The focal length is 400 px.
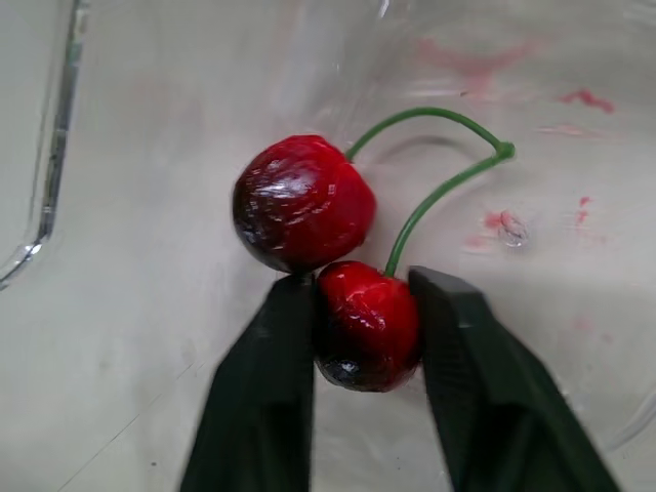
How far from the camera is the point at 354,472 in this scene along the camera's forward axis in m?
0.106

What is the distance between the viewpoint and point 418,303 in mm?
91

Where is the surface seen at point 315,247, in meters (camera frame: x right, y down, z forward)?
(-0.003, 0.000, 0.086)

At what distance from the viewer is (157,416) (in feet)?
0.406

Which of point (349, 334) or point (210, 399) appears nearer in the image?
point (210, 399)

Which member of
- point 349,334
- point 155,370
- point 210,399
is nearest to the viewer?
point 210,399

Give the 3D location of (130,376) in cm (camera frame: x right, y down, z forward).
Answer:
(-6.2, 4.0, 12.3)

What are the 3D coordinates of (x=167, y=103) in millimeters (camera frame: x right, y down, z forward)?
(-44, -39, 108)

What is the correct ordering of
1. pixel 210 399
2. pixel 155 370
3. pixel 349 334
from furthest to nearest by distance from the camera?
1. pixel 155 370
2. pixel 349 334
3. pixel 210 399

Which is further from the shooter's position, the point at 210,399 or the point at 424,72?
the point at 424,72

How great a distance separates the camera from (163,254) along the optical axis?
0.377 ft

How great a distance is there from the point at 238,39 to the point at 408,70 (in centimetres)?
4.5

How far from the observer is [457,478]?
7.1 cm

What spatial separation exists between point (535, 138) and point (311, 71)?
0.057 m

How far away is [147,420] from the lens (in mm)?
125

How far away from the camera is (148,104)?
10.9cm

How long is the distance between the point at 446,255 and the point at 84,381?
0.118 metres

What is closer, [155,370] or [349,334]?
[349,334]

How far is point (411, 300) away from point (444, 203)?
0.088ft

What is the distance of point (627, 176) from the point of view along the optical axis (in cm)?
9.2

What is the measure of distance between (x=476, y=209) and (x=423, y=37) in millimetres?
44

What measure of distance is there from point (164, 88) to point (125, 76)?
0.012m

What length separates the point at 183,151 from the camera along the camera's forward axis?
10.9 cm
